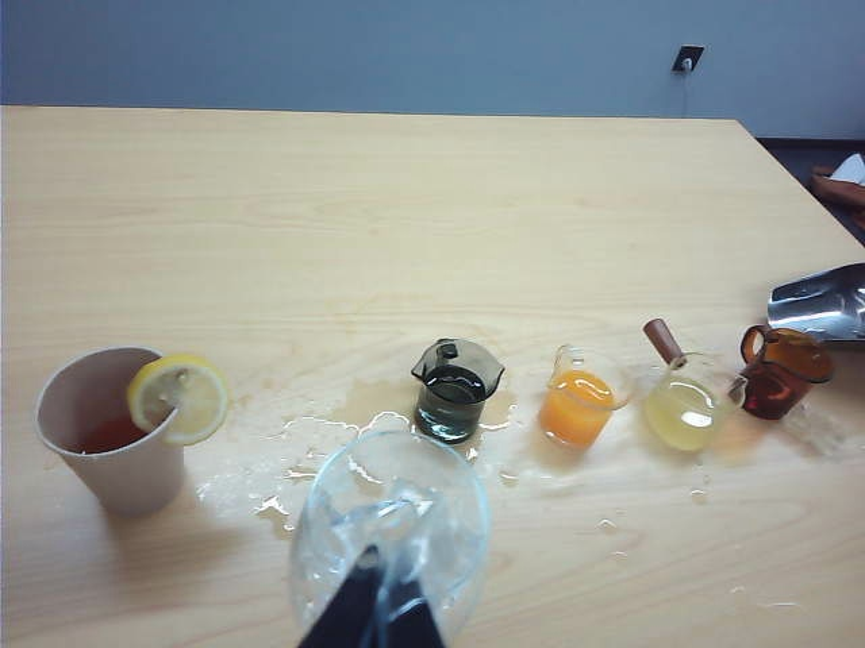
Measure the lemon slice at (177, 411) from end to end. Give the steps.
Physical span ≈ 5.0 cm
Opposite edges: (177, 354), (177, 443)
Span in the image = 443 − 354 = 89 px
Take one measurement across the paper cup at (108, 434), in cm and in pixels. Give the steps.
Physical span ≈ 10.4 cm
Opposite edges: (89, 353), (128, 515)
Span in the image = √((128 − 89)² + (515 − 353)²) = 167 px
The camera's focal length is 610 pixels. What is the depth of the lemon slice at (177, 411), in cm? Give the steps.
Depth = focal length × physical span / span in the image = 610 × 5.0 / 89 = 34.3 cm
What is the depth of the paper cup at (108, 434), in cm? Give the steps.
Depth = focal length × physical span / span in the image = 610 × 10.4 / 167 = 38.0 cm
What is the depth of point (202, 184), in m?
0.626
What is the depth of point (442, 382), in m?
0.440
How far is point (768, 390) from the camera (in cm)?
51.5
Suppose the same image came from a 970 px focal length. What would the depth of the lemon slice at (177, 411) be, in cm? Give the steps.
Depth = focal length × physical span / span in the image = 970 × 5.0 / 89 = 54.5 cm
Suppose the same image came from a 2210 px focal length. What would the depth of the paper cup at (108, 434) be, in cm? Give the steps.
Depth = focal length × physical span / span in the image = 2210 × 10.4 / 167 = 137.6 cm
